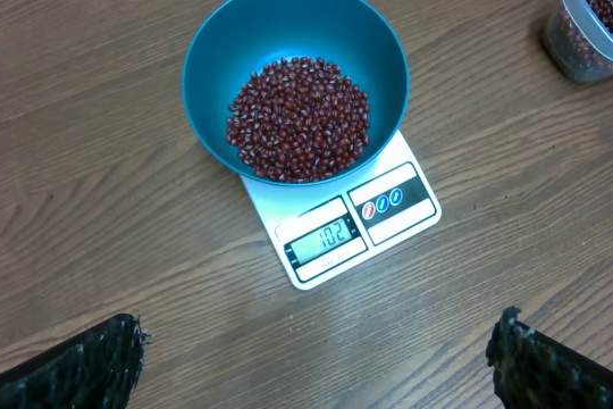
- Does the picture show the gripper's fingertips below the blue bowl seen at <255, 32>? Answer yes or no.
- Yes
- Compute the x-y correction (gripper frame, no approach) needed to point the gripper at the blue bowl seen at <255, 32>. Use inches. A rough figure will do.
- Left: 2 inches and up: 3 inches
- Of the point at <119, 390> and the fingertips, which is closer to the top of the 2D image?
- The fingertips
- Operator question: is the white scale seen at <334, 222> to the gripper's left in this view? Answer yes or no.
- No
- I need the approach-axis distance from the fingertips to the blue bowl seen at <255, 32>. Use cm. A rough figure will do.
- 28 centimeters
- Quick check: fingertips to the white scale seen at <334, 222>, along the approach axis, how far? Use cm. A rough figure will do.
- 22 centimeters
